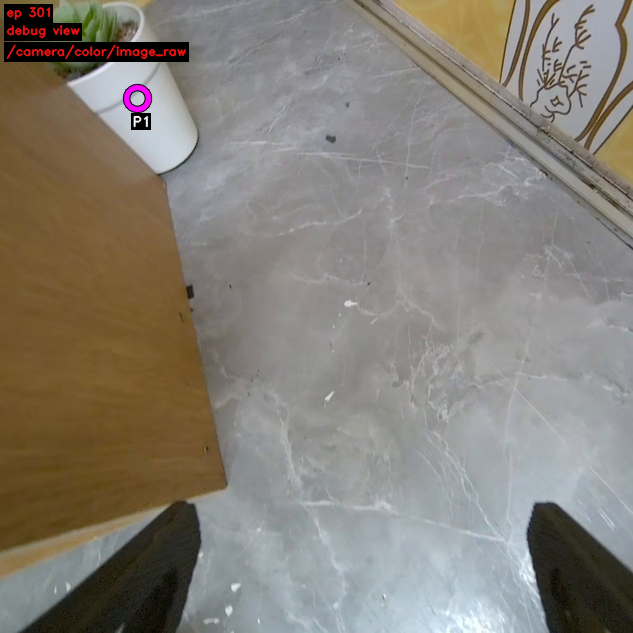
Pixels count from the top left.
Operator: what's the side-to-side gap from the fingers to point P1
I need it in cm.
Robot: Left 17.1 centimeters.
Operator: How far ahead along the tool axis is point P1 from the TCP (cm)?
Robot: 24.7 centimeters.
